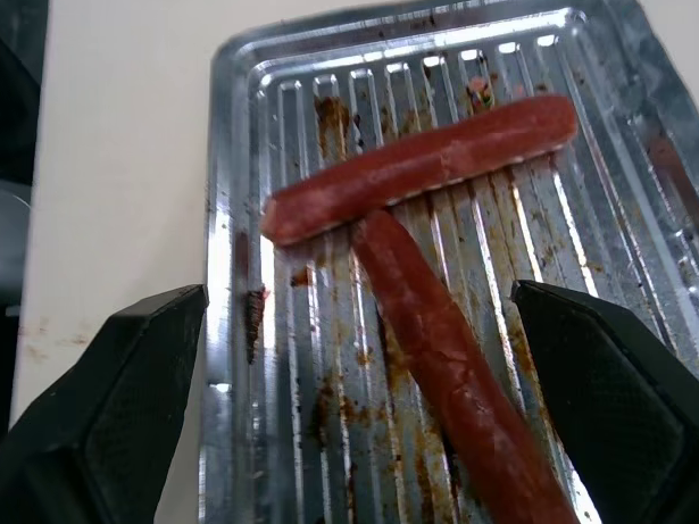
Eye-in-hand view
> What's the camera depth reading for the sausage at pixel <444, 356> in cm? Write numbers in words.
eleven centimetres
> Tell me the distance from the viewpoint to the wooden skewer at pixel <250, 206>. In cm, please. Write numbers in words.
wooden skewer not found
